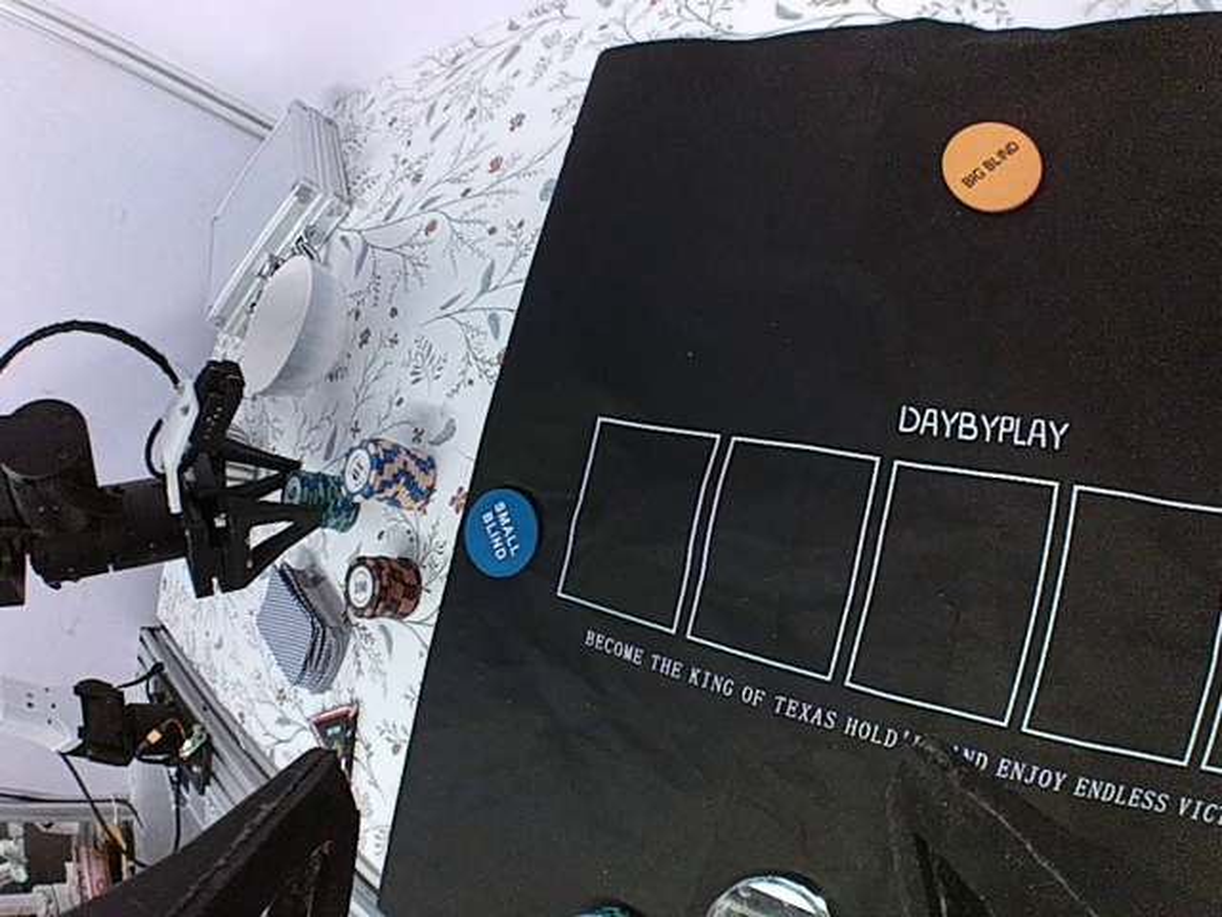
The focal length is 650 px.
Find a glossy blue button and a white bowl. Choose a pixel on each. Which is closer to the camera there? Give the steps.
Glossy blue button: pixel (503, 524), depth ≈ 35.6 cm
White bowl: pixel (298, 329), depth ≈ 44.4 cm
Depths: 35.6 < 44.4
Closer to the camera: glossy blue button
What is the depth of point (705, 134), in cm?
33.9
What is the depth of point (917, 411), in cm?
25.1
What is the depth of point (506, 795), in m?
0.325
